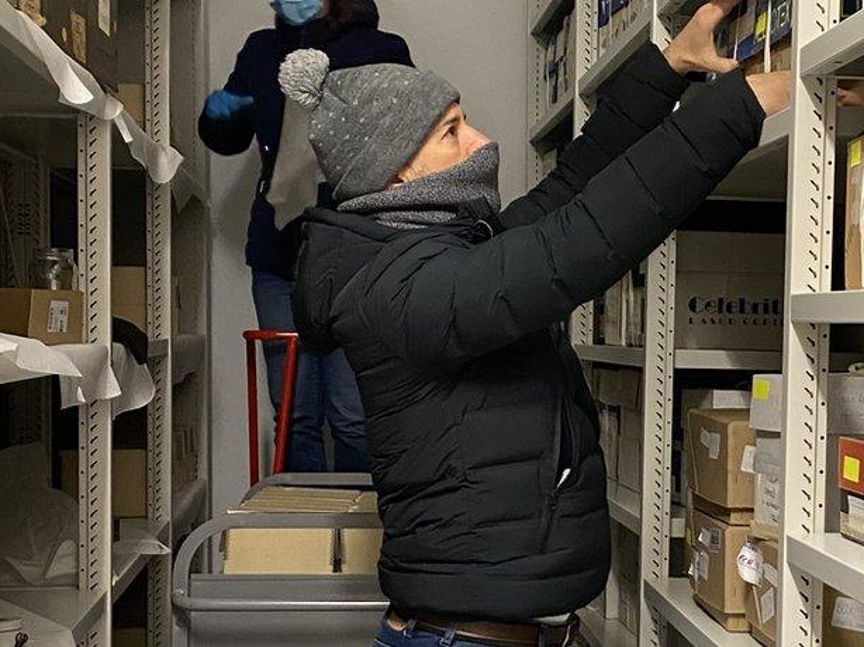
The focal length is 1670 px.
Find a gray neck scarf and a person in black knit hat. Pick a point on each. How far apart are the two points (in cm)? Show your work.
Gray neck scarf: pixel (434, 193), depth ≈ 233.4 cm
Person in black knit hat: pixel (259, 121), depth ≈ 403.5 cm
Offset across the image ≈ 56.4 cm
Depth offset = 403.5 − 233.4 = 170.1 cm
Total distance = √(offset across the image² + depth offset²) = √(56.4² + 170.1²) = 179.2 cm
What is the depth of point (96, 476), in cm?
277.3
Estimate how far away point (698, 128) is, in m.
2.099
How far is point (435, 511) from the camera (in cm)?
233.8
